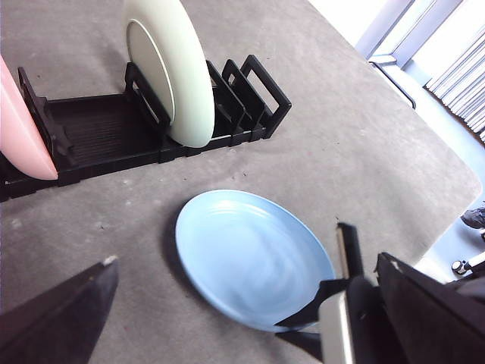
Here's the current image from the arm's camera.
Which is positioned farther from the gripper's fingertips, the pale green plate near (178,68) or the rack near (99,129)? rack
With respect to the gripper's fingertips, which is closer: the blue plate near (250,254) or the pink plate near (23,129)? pink plate
